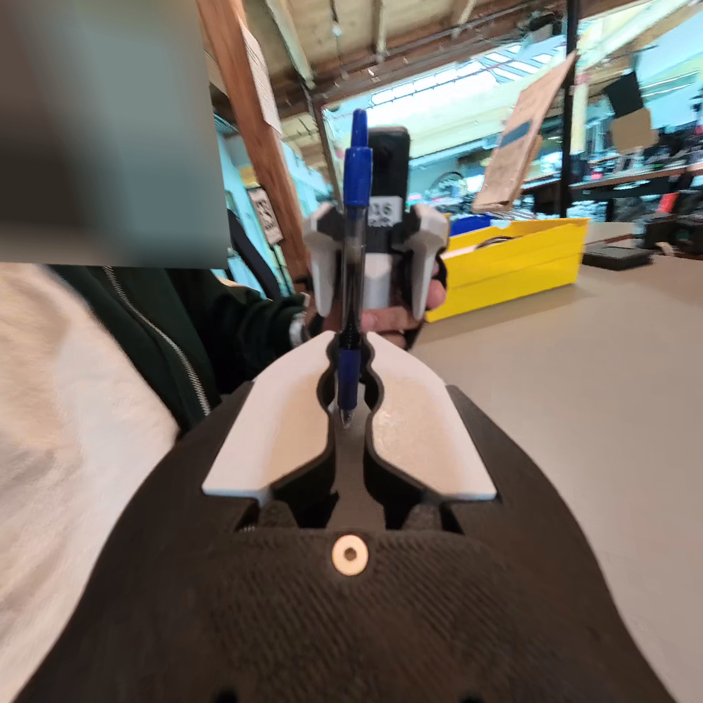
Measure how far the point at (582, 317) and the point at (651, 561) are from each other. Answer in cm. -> Taking depth into account, the point at (582, 317) and the point at (651, 561) are 32.9 centimeters apart.
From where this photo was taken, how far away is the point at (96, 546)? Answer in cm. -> From the lens, the point at (96, 546) is about 17.4 centimeters away.
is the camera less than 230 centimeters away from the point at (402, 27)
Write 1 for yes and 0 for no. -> 0
